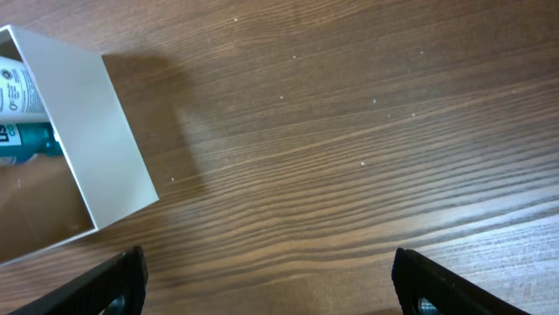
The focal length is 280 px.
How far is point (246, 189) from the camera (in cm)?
33.0
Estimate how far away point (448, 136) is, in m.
0.299
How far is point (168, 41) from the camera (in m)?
0.321
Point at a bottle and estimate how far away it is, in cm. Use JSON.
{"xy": [22, 109], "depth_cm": 23.8}
